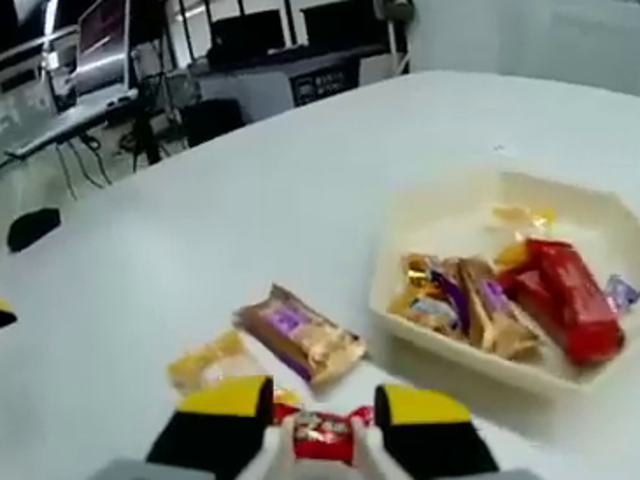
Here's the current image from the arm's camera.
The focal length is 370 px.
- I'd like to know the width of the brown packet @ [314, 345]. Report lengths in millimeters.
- 35 mm
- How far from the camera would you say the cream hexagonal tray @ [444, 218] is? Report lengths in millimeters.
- 283 mm
